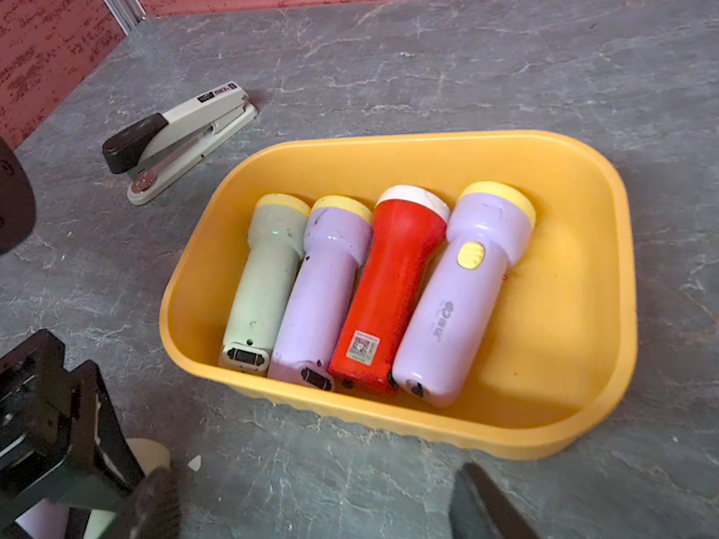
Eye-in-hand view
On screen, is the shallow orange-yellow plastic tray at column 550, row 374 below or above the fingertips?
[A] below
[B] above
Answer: B
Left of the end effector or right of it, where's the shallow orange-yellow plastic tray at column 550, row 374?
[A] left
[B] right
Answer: B
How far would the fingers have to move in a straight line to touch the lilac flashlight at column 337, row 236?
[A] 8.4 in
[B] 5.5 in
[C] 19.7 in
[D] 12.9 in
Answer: A
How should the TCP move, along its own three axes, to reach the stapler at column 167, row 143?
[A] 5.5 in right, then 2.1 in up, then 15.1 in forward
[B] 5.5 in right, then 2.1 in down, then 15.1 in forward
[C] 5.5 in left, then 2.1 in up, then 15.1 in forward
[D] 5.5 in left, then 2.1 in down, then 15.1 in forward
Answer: D
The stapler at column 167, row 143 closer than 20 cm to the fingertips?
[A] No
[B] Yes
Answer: A
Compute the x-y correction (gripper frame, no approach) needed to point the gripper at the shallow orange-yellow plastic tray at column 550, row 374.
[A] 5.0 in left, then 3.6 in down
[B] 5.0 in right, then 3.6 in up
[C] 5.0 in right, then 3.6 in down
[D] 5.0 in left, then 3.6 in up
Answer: C
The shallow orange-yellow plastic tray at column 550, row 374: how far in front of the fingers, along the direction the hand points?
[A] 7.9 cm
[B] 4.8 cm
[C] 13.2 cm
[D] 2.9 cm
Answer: C
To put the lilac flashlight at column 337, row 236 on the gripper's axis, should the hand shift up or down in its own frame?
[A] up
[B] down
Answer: B
